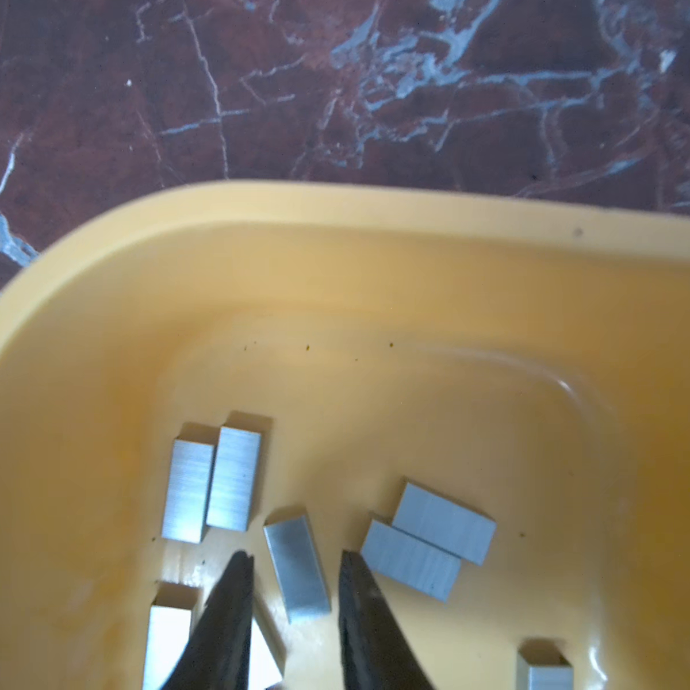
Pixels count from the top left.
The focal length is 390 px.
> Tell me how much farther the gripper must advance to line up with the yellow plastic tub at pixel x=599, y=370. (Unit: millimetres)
Still 28 mm.
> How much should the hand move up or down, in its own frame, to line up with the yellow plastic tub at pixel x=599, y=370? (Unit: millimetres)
Move the gripper 35 mm up.
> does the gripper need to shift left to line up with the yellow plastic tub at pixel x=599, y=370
No
